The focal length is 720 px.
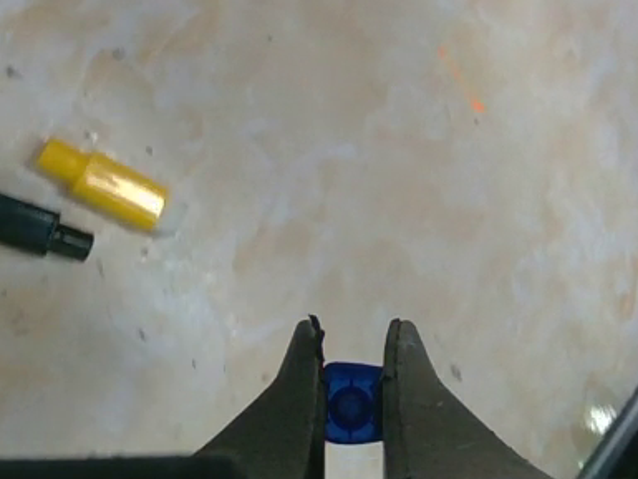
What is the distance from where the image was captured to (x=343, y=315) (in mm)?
249

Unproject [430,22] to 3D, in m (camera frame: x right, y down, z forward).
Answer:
(0.042, -0.082, 0.269)

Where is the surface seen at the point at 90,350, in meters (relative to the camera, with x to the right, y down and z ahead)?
(-0.065, 0.032, 0.207)

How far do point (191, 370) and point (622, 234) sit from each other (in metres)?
0.210

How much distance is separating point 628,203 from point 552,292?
6.5 centimetres

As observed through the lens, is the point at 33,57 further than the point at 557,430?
No

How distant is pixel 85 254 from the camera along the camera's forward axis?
0.200 m

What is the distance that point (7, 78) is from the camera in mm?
198

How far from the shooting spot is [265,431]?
3.51 inches

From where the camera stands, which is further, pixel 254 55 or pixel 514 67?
pixel 514 67

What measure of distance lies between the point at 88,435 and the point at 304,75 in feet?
0.430

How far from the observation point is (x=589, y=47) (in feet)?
1.026

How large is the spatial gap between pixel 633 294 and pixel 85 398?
0.810 feet

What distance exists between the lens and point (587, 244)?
1.024 ft

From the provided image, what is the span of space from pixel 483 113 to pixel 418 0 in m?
0.051

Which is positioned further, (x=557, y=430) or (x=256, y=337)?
(x=557, y=430)

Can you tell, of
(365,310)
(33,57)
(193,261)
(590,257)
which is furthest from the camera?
(590,257)

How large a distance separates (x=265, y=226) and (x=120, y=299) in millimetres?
51

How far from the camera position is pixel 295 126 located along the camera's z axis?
240 mm

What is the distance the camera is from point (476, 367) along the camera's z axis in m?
0.279

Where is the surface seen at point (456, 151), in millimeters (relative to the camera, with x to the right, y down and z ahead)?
(53, -34, 275)

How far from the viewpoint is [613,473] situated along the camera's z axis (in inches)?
12.42

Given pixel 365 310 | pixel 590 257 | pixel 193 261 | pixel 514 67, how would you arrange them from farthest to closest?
pixel 590 257
pixel 514 67
pixel 365 310
pixel 193 261
